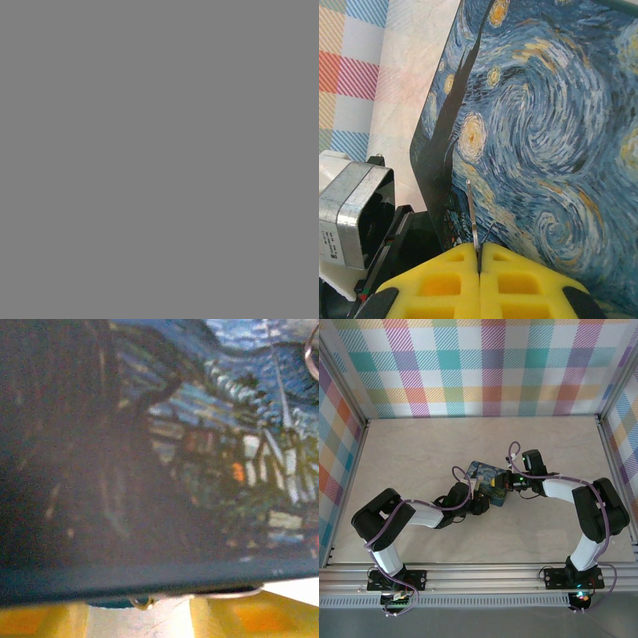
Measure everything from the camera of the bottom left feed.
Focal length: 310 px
more remote of point <185, 598> and point <244, 403> - Point <185, 598>
point <129, 637> observed depth - 0.11 m
farther of point <33, 512> and point <312, 467> - Point <312, 467>
point <196, 542> depth - 0.04 m
point-to-point distance point <196, 542>–point <80, 425> - 0.02 m
